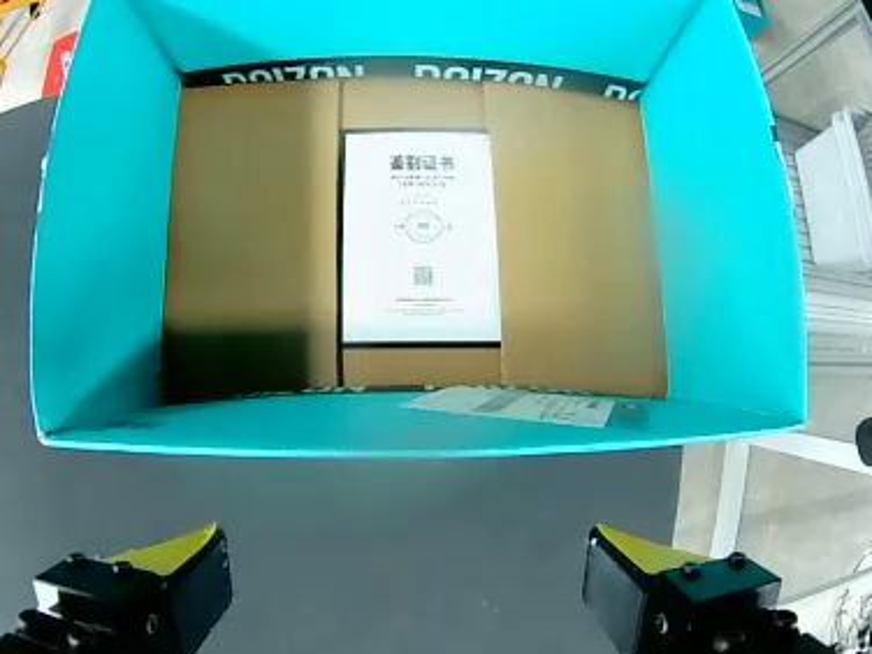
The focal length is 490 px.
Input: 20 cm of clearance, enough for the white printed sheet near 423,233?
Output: Yes.
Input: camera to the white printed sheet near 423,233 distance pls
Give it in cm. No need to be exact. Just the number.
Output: 35
